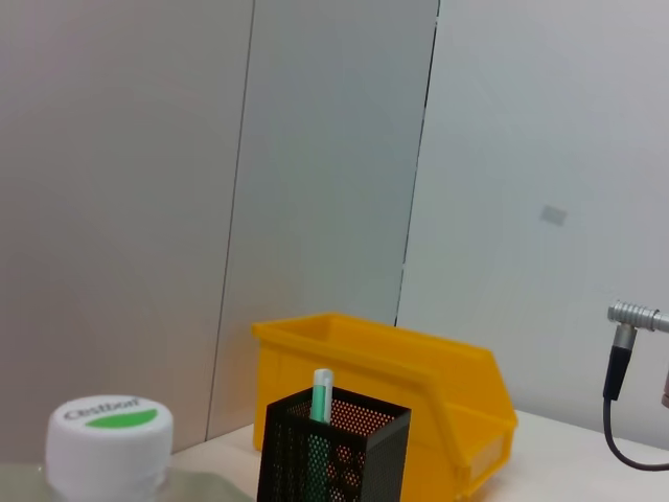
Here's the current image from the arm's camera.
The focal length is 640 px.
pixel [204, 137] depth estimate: 55.2 cm
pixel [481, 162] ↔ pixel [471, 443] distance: 44.4 cm
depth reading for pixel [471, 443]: 60.2 cm
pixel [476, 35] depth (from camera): 91.5 cm
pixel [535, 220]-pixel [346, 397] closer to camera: Pixel [346, 397]
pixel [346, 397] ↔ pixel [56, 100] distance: 28.3 cm
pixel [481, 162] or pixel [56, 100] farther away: Pixel [481, 162]
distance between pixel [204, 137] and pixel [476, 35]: 52.7 cm
